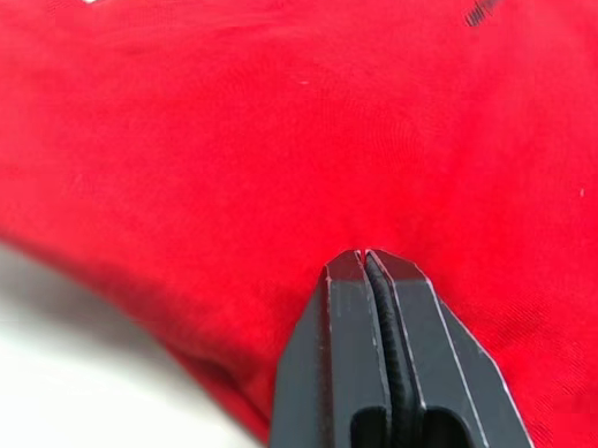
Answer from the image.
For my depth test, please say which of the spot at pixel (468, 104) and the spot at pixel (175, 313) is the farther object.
the spot at pixel (468, 104)

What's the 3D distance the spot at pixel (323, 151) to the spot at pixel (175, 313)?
5.3 centimetres

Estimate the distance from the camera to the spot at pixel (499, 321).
8.9 centimetres

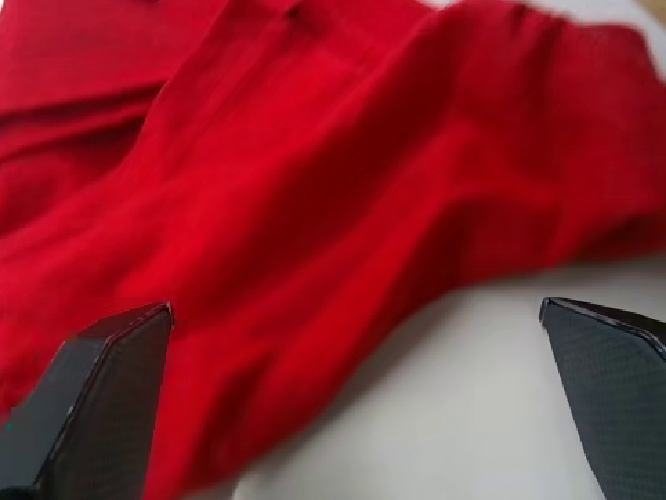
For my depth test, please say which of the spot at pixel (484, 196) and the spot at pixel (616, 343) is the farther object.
the spot at pixel (484, 196)

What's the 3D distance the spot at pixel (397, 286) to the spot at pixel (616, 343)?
4.0 centimetres

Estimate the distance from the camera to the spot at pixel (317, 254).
11.7 centimetres

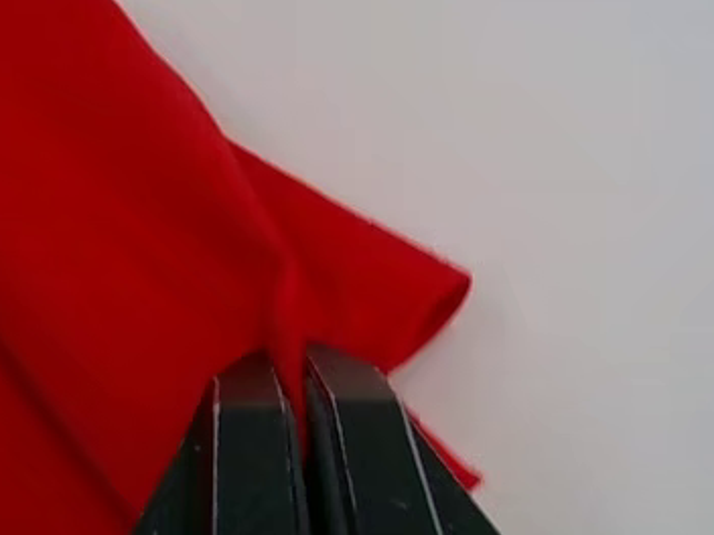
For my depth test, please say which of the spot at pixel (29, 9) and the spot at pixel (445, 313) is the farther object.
the spot at pixel (29, 9)

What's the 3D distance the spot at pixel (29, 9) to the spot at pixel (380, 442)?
14.6 centimetres

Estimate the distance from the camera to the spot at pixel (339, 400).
7.3 centimetres

